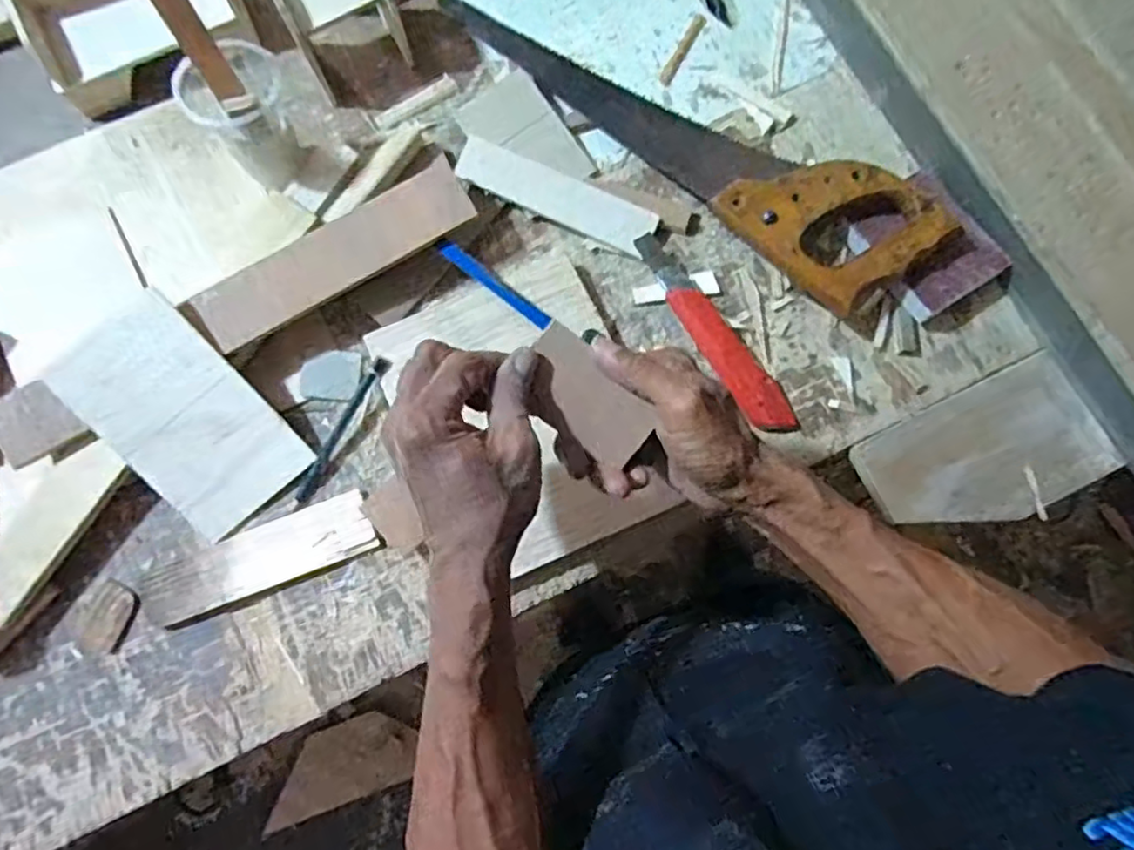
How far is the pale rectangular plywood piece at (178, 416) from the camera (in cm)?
44.9
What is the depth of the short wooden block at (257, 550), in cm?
45.9
